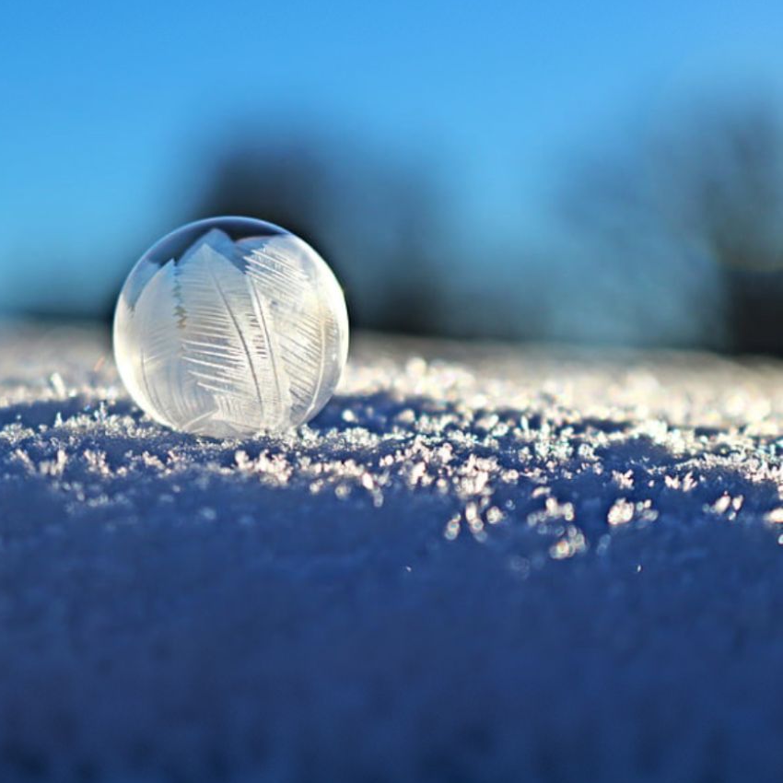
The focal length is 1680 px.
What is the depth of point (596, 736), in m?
0.166
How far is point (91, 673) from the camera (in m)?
0.170
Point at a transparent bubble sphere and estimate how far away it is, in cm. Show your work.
Pixel: (230, 330)
Endpoints: (114, 326), (345, 333)
Span in the image = √((345 − 114)² + (333 − 326)²) = 231 px
Physical span ≈ 3.5 cm
Depth = focal length × physical span / span in the image = 1680 × 3.5 / 231 = 25.5 cm
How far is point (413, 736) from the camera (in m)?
0.164
